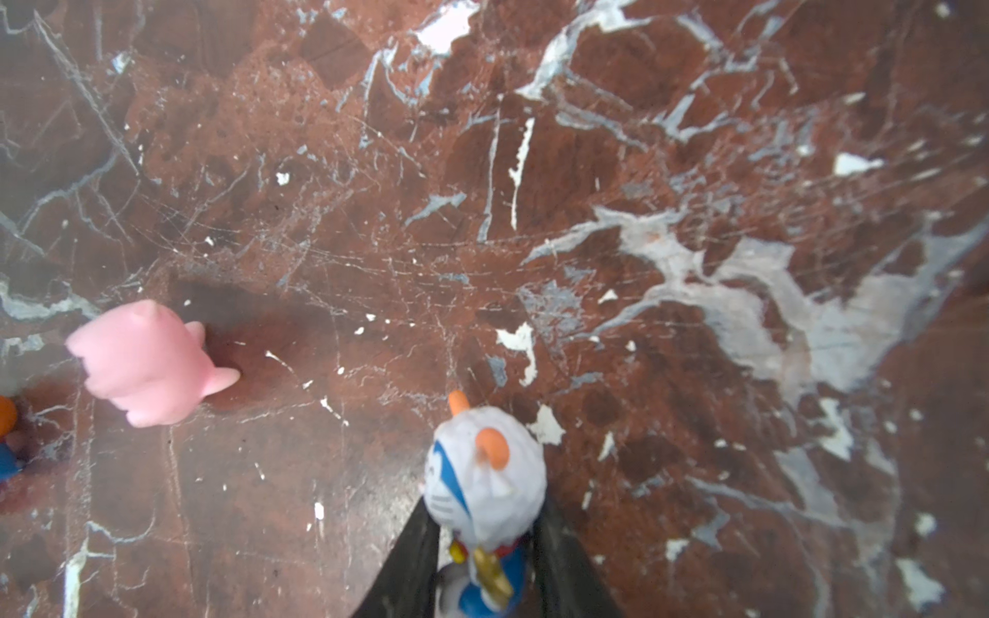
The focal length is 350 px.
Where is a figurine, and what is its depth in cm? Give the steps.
Location: (486, 466)
Edges: (424, 502), (539, 513)
Span in pixels = √((539 − 424)² + (513 − 502)²) = 116 px
Actual span ≈ 2.6 cm
Depth = focal length × actual span ÷ span in pixels = 350 × 2.6 ÷ 116 = 7.8 cm
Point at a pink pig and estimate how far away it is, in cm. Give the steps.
Location: (149, 365)
Edges: (98, 397), (201, 324)
Span in pixels = √((201 − 98)² + (397 − 324)²) = 126 px
Actual span ≈ 4.1 cm
Depth = focal length × actual span ÷ span in pixels = 350 × 4.1 ÷ 126 = 11.4 cm
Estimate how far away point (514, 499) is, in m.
0.075
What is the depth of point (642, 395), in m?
0.092
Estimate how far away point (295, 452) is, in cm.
12.4
